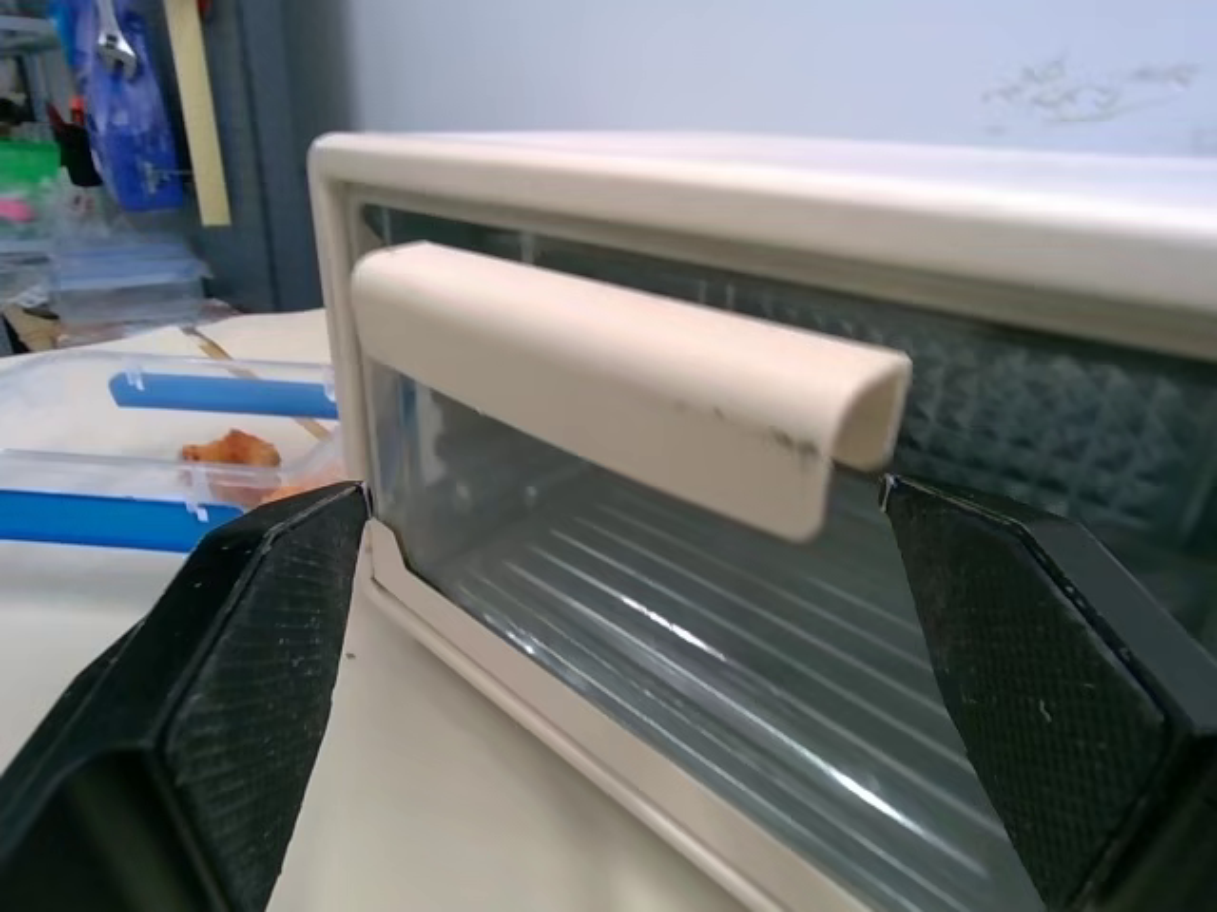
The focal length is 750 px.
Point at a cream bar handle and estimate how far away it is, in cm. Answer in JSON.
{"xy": [628, 390], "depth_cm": 13.4}
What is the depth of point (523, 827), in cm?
22.7
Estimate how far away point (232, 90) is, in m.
0.904
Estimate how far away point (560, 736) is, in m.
0.225
